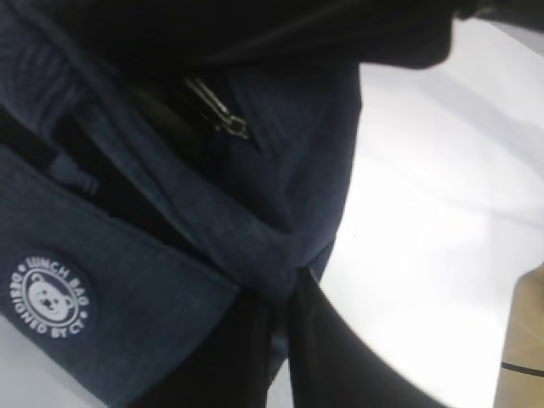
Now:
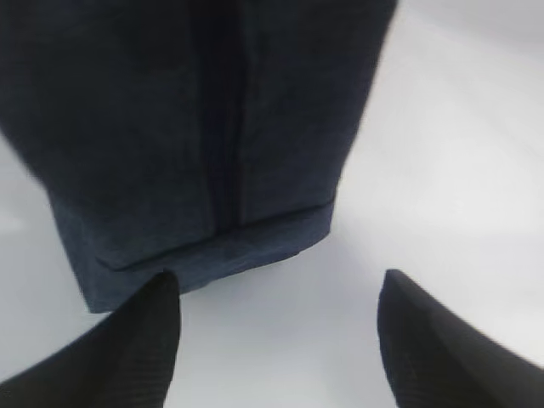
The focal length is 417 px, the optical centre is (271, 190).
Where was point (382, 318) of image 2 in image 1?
on the gripper
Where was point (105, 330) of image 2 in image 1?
on the gripper
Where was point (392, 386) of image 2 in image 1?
on the gripper
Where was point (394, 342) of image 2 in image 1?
on the gripper
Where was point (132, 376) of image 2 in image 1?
on the gripper
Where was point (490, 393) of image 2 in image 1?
on the gripper
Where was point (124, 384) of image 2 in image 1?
on the gripper
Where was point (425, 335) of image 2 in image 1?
on the gripper
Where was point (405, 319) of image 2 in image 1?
on the gripper
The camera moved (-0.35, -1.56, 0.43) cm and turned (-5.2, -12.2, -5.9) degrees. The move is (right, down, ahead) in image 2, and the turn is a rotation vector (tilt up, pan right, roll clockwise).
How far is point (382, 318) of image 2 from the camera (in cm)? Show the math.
Match in image 1: it moves with the camera, so can't triangulate
Estimated depth ≈ 11.7 cm
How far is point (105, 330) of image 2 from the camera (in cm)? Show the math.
Match in image 1: it moves with the camera, so can't triangulate
Estimated depth ≈ 8.7 cm
